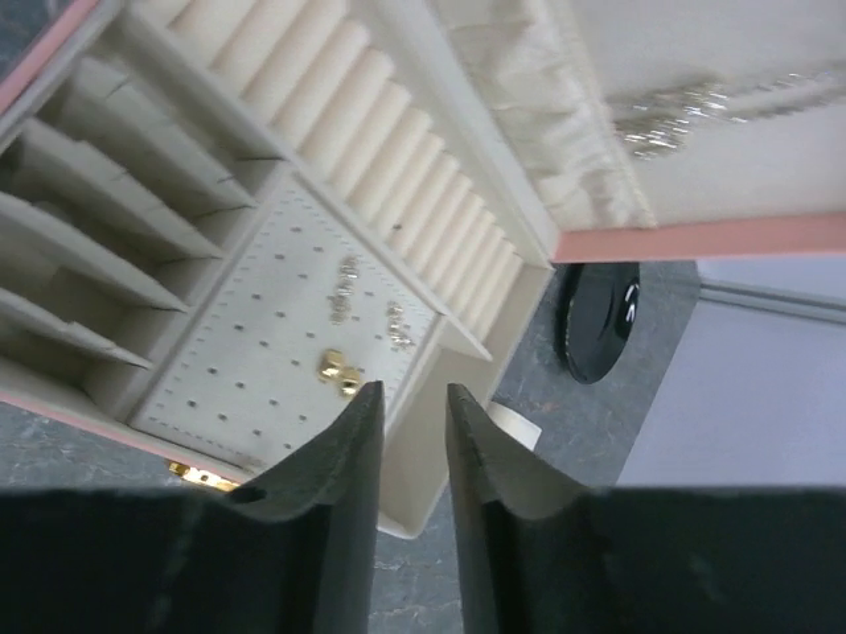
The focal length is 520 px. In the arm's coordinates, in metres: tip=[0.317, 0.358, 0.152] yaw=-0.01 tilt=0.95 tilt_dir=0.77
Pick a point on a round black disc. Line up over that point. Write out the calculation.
Round black disc: pixel (598, 304)
Where the gripper would land: (295, 344)
Gap right in the picture ≈ 0.392 m
Gap up in the picture ≈ -0.063 m (as if seen from straight overhead; perspective puts the point's pixel above the landing spot)
Picture right, in the arm's axes = (cos(yaw), sin(yaw)) = (cos(-0.01), sin(-0.01)) = (1.000, -0.010)
Picture up, in the arm's axes = (-sin(yaw), cos(yaw)) = (0.010, 1.000)
Move = gap right * picture right + gap up * picture up = 0.392 * (1.000, -0.010) + (-0.063) * (0.010, 1.000) = (0.391, -0.067) m
New position = tip + move = (0.317, 0.358) + (0.391, -0.067) = (0.708, 0.291) m
Length of the move = sqrt(0.391^2 + (-0.067)^2) = 0.397 m
Lined up before the move (within 0.02 m)? 0.397 >= 0.02, so no
